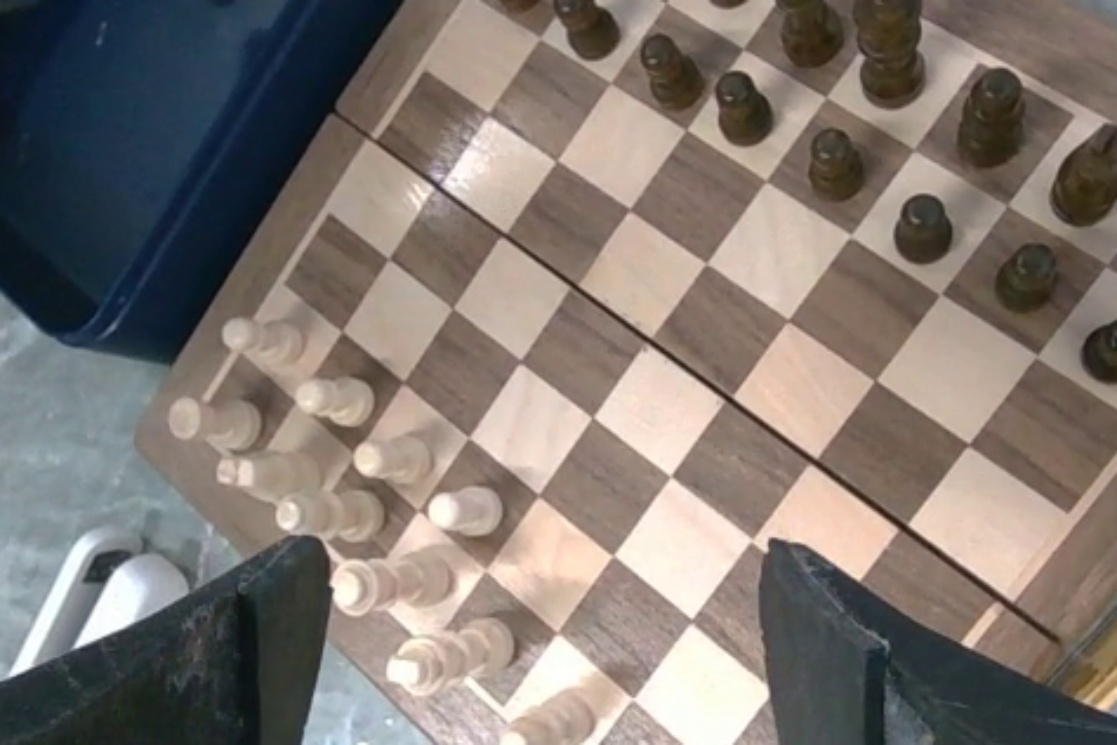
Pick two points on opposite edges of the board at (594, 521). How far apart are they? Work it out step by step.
Real span ≈ 14.3 cm
Edge pixels: (431, 739), (700, 381)
Span in pixels = √((700 − 431)² + (739 − 381)²) = 448 px
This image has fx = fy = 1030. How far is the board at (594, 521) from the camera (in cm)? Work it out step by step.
Distance = focal length × real span / span in pixels = 1030 × 14.3 / 448 = 32.9 cm
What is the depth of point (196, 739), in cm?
9.9
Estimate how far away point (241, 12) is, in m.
0.405
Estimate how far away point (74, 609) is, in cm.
38.3
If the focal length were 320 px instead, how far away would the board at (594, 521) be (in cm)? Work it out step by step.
Distance = focal length × real span / span in pixels = 320 × 14.3 / 448 = 10.2 cm
